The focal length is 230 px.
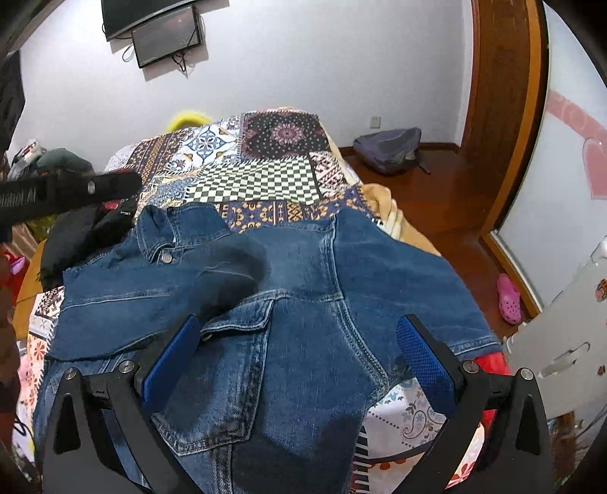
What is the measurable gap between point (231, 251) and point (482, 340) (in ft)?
1.06

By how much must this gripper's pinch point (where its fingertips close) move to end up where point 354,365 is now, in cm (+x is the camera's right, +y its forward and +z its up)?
(4.0, 1.9, -4.3)

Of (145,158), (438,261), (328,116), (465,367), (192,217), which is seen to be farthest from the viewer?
(328,116)

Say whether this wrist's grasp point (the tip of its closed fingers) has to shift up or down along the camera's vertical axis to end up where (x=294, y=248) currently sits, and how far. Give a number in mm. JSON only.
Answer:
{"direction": "up", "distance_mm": 41}

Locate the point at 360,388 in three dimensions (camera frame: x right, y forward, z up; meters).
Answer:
(0.043, 0.135, -0.092)

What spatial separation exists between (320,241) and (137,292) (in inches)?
10.80

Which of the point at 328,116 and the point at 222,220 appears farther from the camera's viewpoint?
the point at 328,116

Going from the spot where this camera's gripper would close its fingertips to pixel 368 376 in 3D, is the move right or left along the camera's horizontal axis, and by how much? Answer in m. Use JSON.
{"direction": "right", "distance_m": 0.048}

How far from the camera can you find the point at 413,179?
4.407ft

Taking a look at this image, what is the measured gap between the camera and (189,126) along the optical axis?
1229mm

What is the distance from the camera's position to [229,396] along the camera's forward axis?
0.14 meters

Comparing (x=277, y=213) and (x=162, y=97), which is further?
(x=162, y=97)

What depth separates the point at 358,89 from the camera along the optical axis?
1238mm

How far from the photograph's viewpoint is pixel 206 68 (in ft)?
3.21

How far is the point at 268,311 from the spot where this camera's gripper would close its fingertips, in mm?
77

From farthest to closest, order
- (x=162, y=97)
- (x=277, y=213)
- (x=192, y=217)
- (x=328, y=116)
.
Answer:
(x=328, y=116), (x=162, y=97), (x=277, y=213), (x=192, y=217)

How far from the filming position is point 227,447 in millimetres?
108

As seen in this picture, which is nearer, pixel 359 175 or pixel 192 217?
pixel 192 217

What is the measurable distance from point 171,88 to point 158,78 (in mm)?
124

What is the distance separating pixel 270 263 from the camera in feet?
0.89

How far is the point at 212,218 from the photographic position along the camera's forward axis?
1.219 feet

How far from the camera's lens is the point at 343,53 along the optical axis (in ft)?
3.39

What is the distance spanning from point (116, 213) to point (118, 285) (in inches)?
6.52

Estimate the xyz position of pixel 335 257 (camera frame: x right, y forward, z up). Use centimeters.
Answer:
(3.9, 23.4, -0.5)

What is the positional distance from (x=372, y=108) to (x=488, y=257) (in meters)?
1.21

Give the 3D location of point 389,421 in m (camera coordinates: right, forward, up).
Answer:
(0.065, 0.124, -0.119)

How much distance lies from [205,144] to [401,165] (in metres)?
1.20
